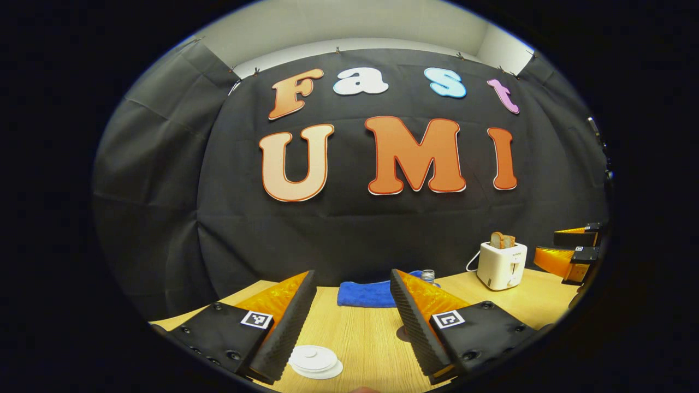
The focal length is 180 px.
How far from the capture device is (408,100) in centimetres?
57.7

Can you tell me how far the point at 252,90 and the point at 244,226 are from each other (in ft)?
2.702

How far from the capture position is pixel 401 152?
0.575 metres

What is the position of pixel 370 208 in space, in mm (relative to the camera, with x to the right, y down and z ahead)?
(70, 31, 606)

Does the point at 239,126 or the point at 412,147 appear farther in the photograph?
the point at 239,126

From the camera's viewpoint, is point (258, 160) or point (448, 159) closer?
point (448, 159)

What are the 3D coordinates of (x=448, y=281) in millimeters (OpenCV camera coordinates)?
(390, 368, 548)

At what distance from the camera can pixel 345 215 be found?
61.4cm

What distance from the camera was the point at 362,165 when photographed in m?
0.603

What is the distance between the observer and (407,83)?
576mm

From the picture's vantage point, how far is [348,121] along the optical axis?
603 millimetres

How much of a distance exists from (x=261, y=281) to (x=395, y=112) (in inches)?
39.03

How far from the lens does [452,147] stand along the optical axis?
548 mm

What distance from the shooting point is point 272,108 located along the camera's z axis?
65.2 cm

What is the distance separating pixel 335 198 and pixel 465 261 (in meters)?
0.613

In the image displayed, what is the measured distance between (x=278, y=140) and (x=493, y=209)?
3.087 feet

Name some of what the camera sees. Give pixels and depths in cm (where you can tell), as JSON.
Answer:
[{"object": "dark coaster", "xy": [402, 333]}, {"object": "folded blue cloth", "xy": [367, 294], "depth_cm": 50.7}]
